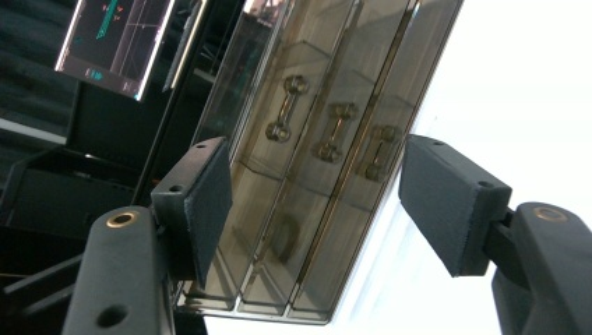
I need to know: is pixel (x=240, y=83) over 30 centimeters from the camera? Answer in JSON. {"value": false}
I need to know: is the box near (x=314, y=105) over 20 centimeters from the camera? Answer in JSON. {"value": false}
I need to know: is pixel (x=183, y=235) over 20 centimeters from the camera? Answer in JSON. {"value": false}
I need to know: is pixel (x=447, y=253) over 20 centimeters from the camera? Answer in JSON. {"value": false}
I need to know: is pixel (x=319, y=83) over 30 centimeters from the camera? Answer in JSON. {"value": false}
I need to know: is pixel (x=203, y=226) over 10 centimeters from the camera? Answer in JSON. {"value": false}
